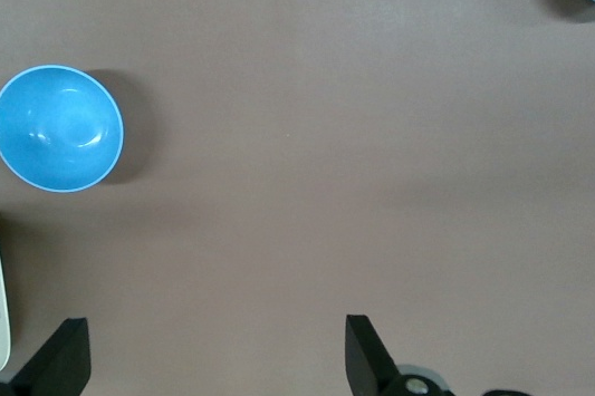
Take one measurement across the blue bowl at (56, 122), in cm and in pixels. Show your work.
Physical size ~ 13.3 cm
Edge pixels: (10, 81), (104, 176)
Apparent size = sqrt((104 - 10)**2 + (176 - 81)**2) = 134 px
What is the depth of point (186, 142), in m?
0.512
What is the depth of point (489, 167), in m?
0.538
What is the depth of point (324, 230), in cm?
54.6
